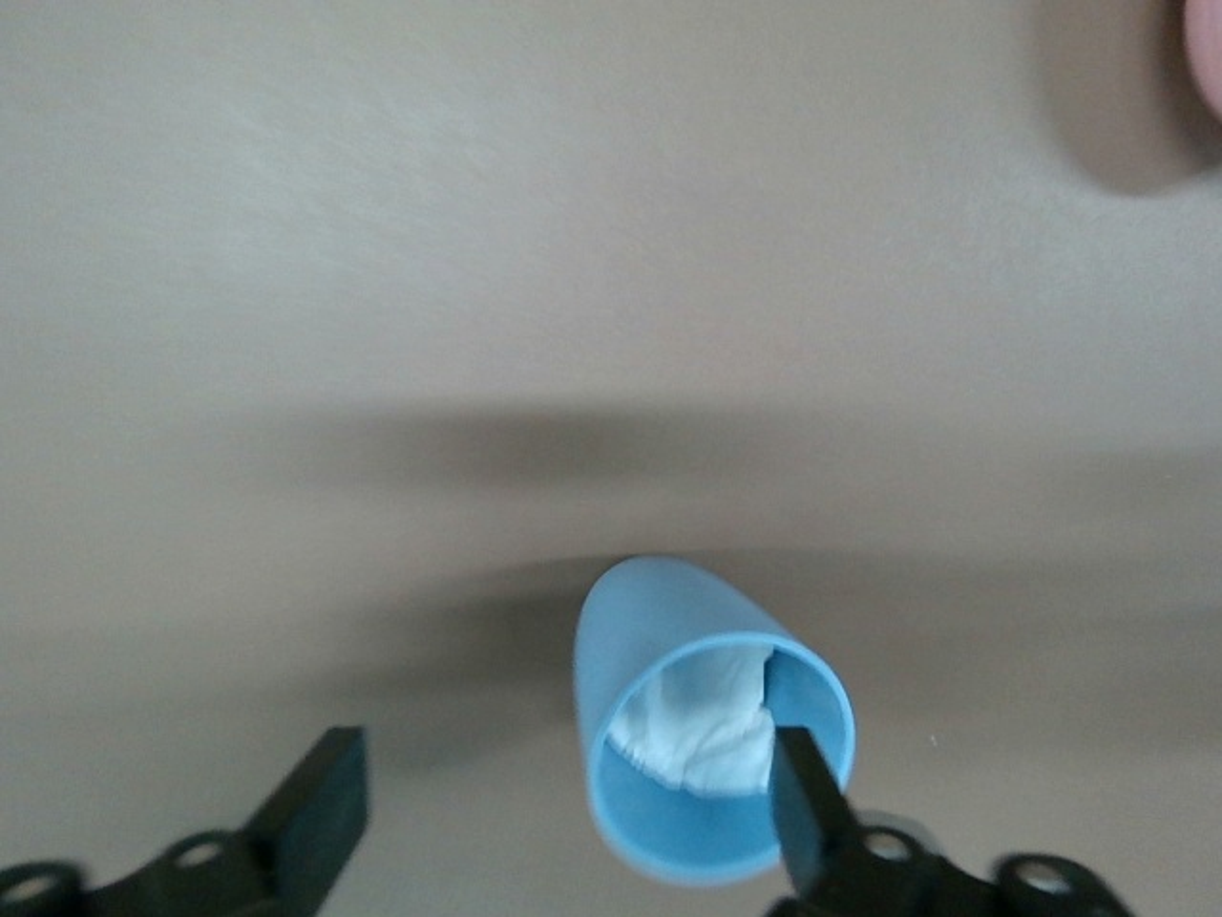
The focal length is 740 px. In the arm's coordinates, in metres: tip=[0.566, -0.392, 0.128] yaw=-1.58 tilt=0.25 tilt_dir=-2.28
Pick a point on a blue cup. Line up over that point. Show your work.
Blue cup: at (655, 610)
Where the gripper would land: (522, 535)
Error right in the image ≈ 0.039 m
Error up in the image ≈ -0.008 m
Image right, in the arm's axes = (cos(yaw), sin(yaw)) = (cos(-1.58), sin(-1.58)) = (-0.009, -1.000)
Image up, in the arm's axes = (-sin(yaw), cos(yaw)) = (1.000, -0.009)
Move = error right × image right + error up × image up = 0.039 × (-0.009, -1.000) + (-0.008) × (1.000, -0.009) = (-0.008, -0.039) m
Target = tip + move = (0.566, -0.392) + (-0.008, -0.039) = (0.558, -0.431) m
Distance to move = √((-0.008)² + (-0.039)²) = 0.040 m
Lined up before moving (within 0.02 m)? 0.040 ≥ 0.02, so no
